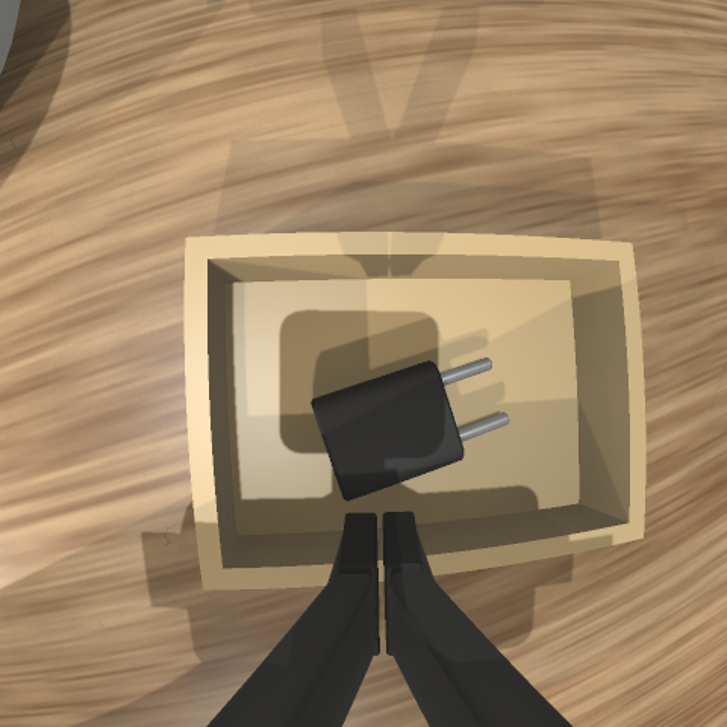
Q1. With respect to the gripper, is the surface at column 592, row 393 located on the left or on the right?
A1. right

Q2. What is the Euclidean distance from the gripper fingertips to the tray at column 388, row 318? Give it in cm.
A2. 8.9 cm

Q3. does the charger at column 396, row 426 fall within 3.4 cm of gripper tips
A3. no

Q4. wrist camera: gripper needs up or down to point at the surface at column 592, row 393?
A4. up

